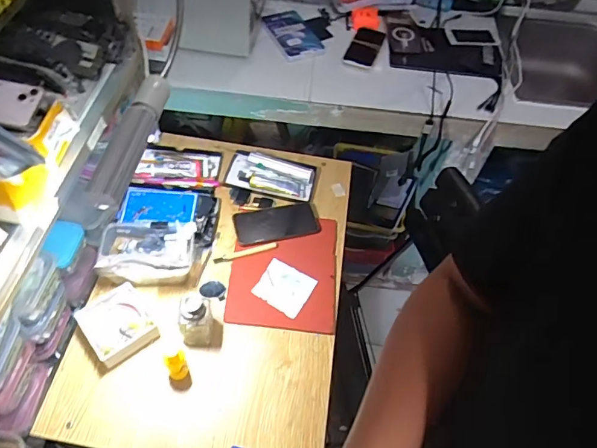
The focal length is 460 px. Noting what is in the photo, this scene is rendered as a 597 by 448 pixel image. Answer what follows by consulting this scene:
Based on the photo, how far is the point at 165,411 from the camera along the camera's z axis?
2.376 feet

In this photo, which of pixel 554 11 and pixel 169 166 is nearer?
pixel 169 166

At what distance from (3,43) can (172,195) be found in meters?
0.386

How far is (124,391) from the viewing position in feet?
2.395

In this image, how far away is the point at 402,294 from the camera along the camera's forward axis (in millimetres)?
1600

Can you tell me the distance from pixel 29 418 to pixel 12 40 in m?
0.667

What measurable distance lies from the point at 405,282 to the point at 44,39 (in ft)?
4.095

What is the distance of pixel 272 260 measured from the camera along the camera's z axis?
87.9cm

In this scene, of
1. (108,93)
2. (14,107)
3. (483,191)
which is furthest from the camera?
(483,191)

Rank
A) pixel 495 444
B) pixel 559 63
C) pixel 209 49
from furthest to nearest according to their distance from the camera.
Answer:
pixel 559 63
pixel 209 49
pixel 495 444

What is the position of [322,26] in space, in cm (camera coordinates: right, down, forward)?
(5.5, -47.4, 111.7)

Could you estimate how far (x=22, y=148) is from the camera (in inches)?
21.64

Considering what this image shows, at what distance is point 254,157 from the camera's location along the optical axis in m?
1.009

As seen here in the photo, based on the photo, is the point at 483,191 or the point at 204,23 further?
the point at 483,191

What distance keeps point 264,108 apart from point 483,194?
2.253 ft

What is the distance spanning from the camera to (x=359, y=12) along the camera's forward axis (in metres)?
1.113

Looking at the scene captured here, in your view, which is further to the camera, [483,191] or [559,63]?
[483,191]

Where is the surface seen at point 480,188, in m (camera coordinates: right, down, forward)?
(0.507, -0.099, 1.329)

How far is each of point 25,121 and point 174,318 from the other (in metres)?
0.398

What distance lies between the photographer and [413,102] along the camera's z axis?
3.549ft

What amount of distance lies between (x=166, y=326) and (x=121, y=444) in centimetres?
19.3

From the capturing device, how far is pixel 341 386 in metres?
1.021

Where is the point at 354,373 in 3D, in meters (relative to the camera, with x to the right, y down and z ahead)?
(0.123, 0.333, 1.041)
